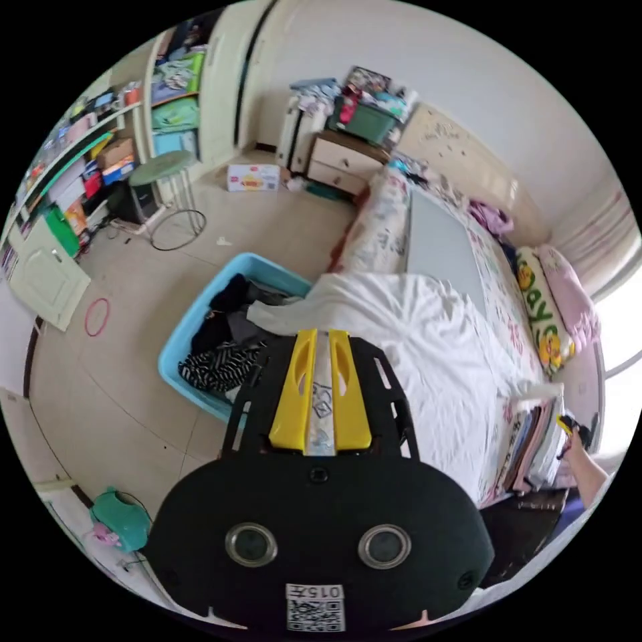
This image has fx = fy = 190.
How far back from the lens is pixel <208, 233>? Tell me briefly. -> Approximately 864 mm.
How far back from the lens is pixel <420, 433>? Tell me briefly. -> Approximately 327 mm.
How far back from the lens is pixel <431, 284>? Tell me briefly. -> Approximately 486 mm.
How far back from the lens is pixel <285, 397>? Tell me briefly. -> Approximately 76 mm.
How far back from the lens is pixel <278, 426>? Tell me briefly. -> Approximately 65 mm.
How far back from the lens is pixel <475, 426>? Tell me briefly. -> Approximately 374 mm.
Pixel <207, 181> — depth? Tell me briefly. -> 1011 mm from the camera.
